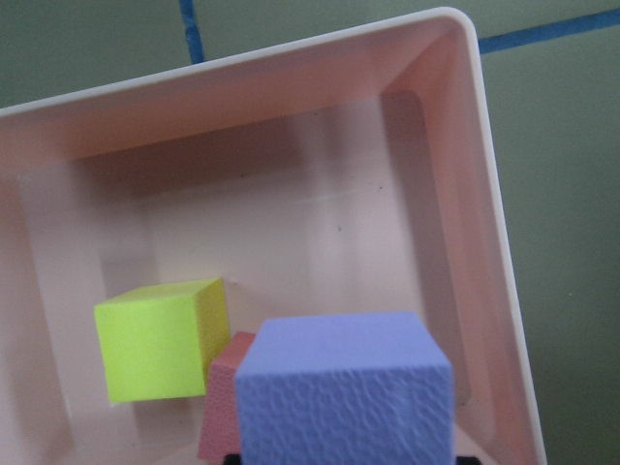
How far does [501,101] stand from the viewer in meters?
0.301

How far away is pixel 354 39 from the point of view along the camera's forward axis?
21.0 centimetres

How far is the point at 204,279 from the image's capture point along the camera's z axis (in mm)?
325

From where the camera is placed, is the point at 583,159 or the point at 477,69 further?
the point at 583,159

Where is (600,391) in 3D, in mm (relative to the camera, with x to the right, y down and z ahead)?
(197, 110, 305)

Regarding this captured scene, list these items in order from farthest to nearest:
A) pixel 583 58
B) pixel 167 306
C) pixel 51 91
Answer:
pixel 51 91, pixel 583 58, pixel 167 306

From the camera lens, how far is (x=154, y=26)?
0.322 meters

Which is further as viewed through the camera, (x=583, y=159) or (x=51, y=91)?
(x=51, y=91)

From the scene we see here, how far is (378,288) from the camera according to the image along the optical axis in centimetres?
31.4

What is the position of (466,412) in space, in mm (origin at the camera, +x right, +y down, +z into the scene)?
(106, 124, 306)

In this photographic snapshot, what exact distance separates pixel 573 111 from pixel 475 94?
0.447 ft

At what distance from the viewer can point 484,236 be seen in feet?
0.750

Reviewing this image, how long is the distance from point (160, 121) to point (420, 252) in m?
0.192

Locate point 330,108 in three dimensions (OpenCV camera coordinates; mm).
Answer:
(14, -85, 311)

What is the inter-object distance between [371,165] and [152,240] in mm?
168

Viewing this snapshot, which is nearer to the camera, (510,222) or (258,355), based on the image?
(258,355)

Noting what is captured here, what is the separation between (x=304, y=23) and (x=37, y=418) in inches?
13.38

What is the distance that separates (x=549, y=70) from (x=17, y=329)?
0.409m

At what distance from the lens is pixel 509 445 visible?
0.248 m

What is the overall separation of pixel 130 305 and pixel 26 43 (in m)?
0.221

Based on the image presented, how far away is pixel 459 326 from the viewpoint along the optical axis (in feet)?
1.017

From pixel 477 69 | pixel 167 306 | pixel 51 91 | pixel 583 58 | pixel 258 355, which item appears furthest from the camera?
pixel 51 91

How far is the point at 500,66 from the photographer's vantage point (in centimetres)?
30.0
